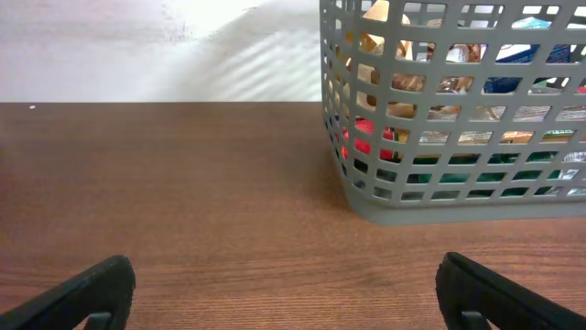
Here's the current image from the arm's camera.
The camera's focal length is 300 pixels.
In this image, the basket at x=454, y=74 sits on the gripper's right.
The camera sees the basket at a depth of 20.7 cm.
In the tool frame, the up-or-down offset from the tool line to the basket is 3.8 cm up.
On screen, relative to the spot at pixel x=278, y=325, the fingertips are higher.
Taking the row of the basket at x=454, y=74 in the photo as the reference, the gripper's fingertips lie below it.
